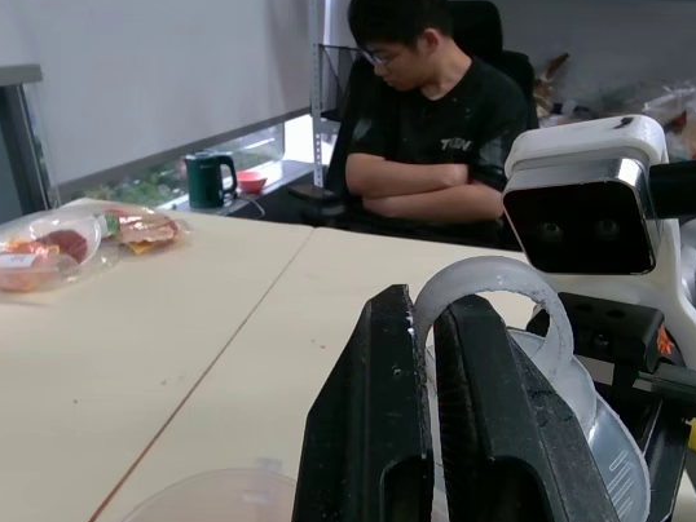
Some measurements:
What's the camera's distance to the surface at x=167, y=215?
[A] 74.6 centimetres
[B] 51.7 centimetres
A
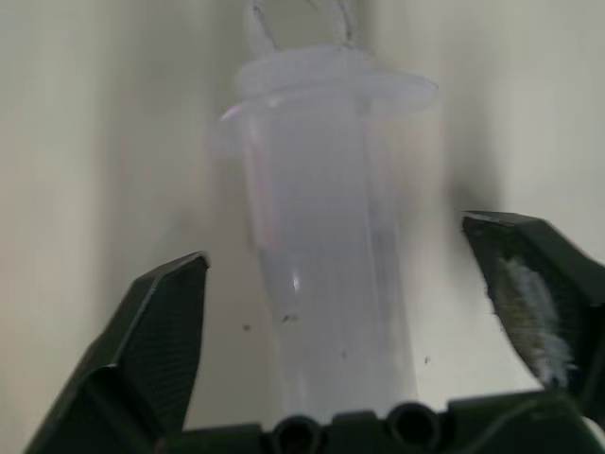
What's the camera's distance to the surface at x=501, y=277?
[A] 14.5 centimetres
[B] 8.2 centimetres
B
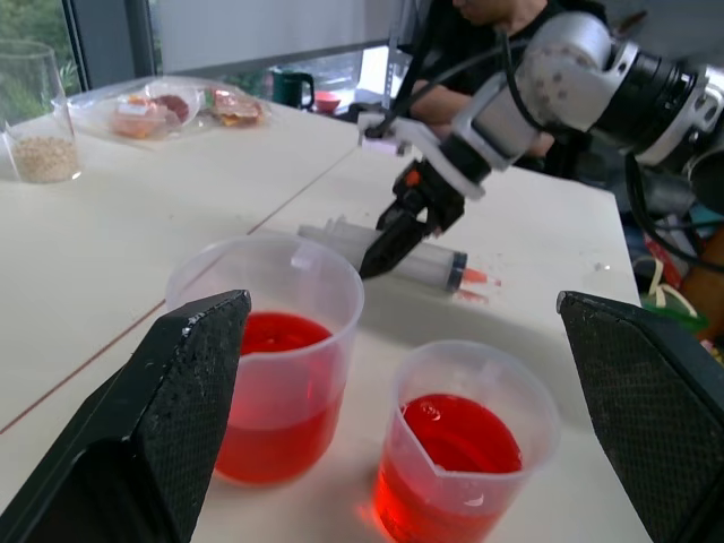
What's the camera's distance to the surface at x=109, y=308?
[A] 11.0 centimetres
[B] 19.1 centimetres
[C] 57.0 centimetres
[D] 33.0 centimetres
D
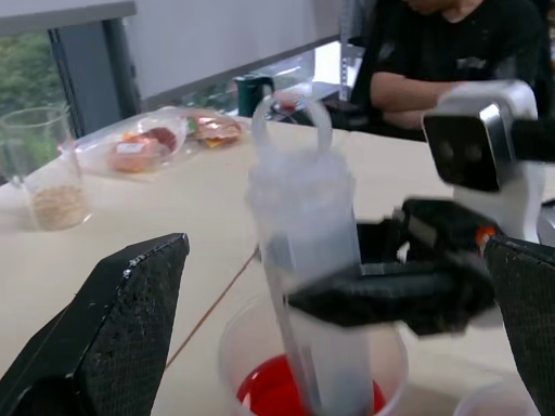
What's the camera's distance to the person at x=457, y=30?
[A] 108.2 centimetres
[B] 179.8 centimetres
A
